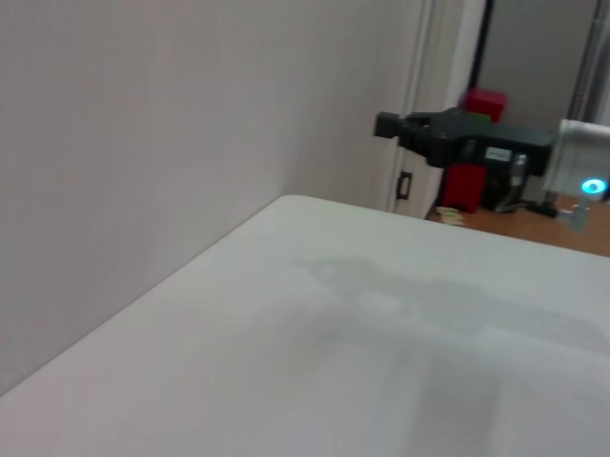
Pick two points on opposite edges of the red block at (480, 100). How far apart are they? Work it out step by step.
Real size ≈ 17.6 cm
Endpoints: (468, 95), (503, 110)
Apparent size = sqrt((503 - 468)^2 + (110 - 95)^2) = 38 px
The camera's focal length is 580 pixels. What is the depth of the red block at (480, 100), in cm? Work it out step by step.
Distance = focal length * real size / apparent size = 580 * 17.6 / 38 = 268.6 cm
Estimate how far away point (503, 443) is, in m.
0.386
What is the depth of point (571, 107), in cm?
281.6
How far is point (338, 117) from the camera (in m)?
0.962
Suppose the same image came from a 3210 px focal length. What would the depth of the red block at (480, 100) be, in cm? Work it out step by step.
Distance = focal length * real size / apparent size = 3210 * 17.6 / 38 = 1486.7 cm
